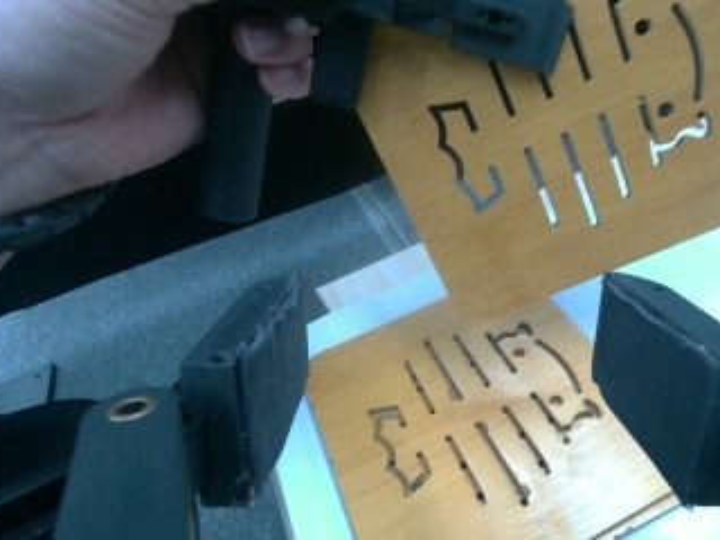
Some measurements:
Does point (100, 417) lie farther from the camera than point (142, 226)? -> No.
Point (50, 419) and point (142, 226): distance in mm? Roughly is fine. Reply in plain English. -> Straight line: 1135 mm.
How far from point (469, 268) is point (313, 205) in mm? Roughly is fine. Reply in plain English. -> Looks like 1370 mm.
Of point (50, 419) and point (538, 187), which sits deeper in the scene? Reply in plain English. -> Point (50, 419) is further.
